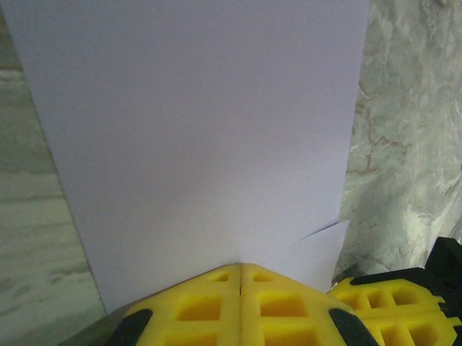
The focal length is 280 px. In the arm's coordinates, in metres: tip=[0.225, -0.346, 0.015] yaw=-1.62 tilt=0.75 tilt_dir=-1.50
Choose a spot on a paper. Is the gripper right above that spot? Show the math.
Paper: at (196, 118)
Spot straight below the gripper: (235, 277)
Offset right in the picture ≈ -0.013 m
Offset up in the picture ≈ 0.054 m
Picture right, in the arm's axes = (cos(yaw), sin(yaw)) = (cos(-1.62), sin(-1.62)) = (-0.049, -0.999)
Picture up, in the arm's axes = (-sin(yaw), cos(yaw)) = (0.999, -0.049)
Move = offset right × picture right + offset up × picture up = -0.013 × (-0.049, -0.999) + 0.054 × (0.999, -0.049) = (0.055, 0.010) m
Target = tip + move = (0.225, -0.346) + (0.055, 0.010) = (0.280, -0.336) m
Length of the move = √(0.055² + 0.010²) = 0.056 m
Lined up (within 0.02 m)? 0.056 ≥ 0.02, so no
